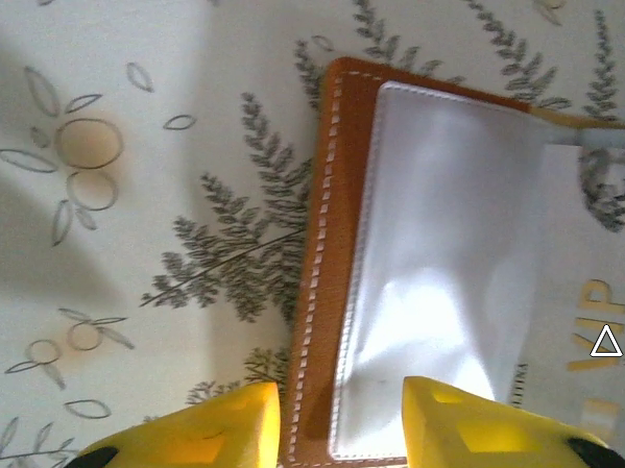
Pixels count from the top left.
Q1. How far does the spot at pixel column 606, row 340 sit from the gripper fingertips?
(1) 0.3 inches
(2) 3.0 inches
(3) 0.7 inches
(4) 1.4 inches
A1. 2

